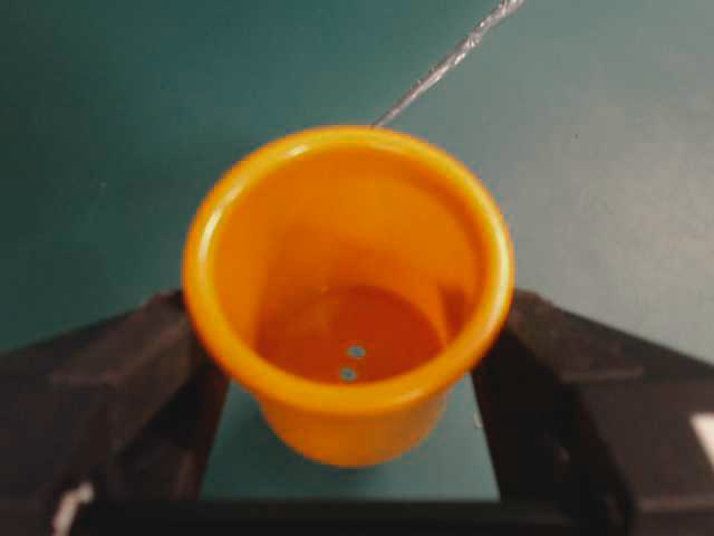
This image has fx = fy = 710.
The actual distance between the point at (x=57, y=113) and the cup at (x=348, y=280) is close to 153 mm.
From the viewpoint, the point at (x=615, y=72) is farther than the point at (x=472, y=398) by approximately 74 mm.
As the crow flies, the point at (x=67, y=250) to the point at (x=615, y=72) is 204 mm.
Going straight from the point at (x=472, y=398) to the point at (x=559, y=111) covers 117 mm.
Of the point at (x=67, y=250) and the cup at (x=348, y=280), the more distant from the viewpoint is the point at (x=67, y=250).
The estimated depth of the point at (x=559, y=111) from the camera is 252 mm.
